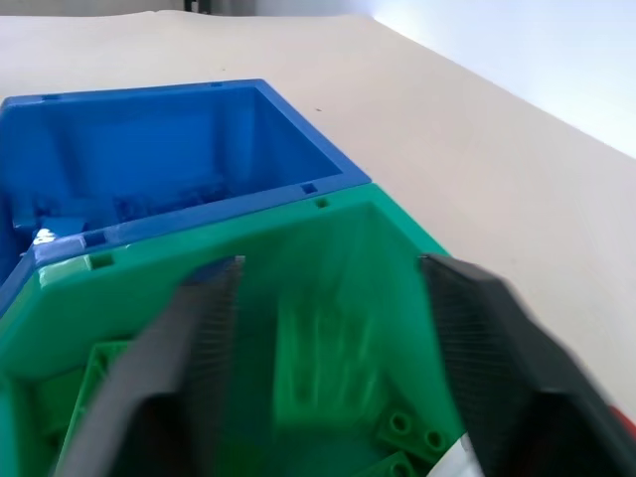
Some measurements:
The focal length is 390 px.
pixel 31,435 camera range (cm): 12
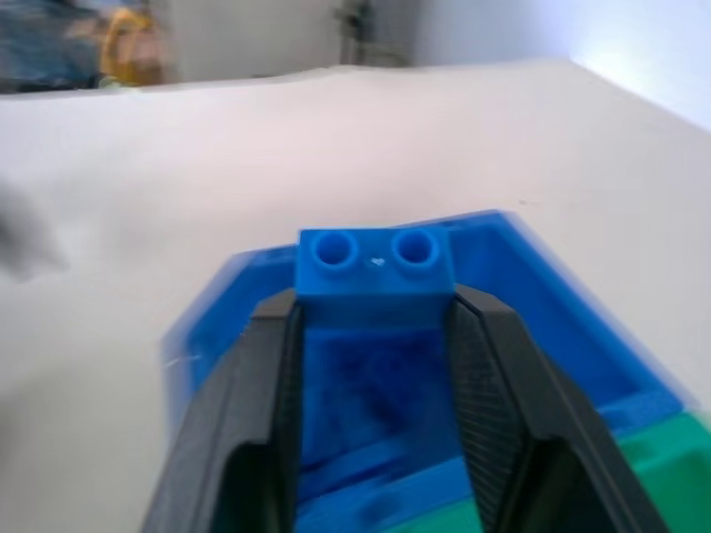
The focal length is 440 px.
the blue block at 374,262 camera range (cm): 9
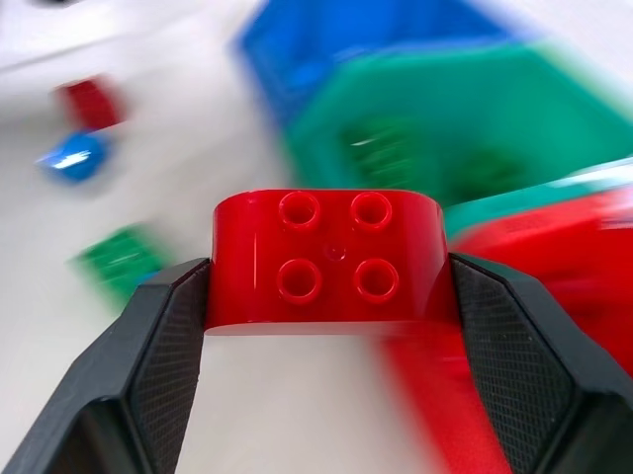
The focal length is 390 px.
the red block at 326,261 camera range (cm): 9
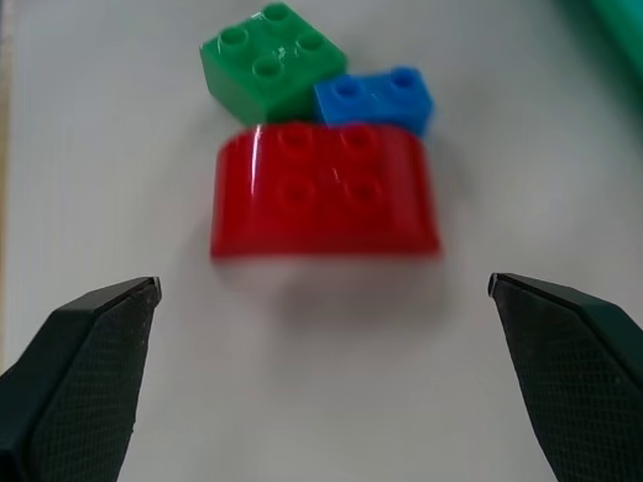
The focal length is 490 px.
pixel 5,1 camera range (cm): 18
